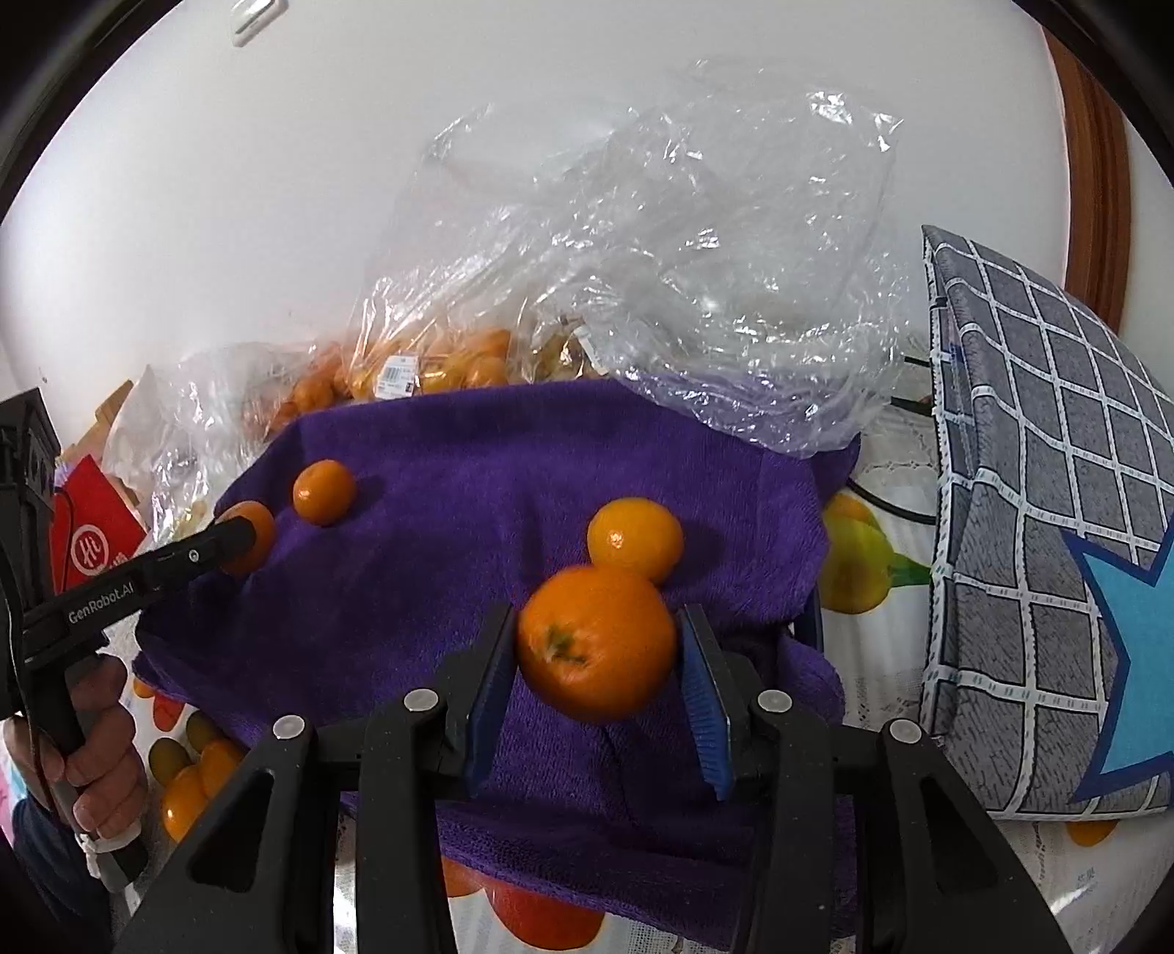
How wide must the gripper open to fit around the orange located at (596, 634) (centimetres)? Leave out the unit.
3.8

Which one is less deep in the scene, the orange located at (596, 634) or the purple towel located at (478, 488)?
orange

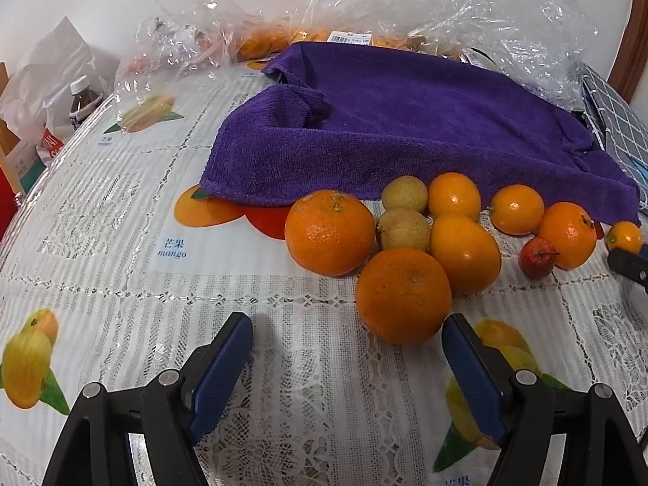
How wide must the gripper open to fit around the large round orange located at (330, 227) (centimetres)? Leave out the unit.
3.9

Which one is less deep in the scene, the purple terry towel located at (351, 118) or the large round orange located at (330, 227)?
large round orange

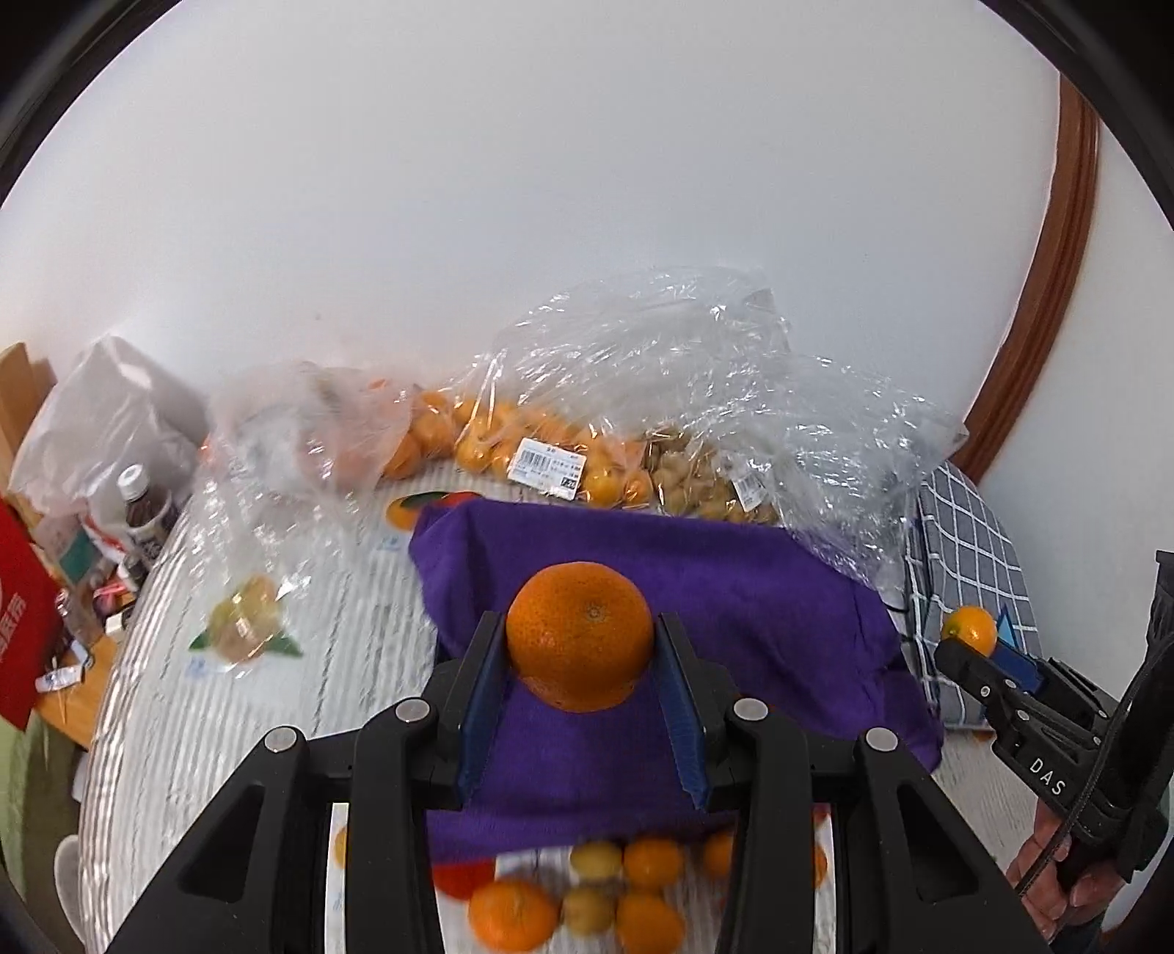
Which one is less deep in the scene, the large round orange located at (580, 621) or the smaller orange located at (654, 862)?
large round orange

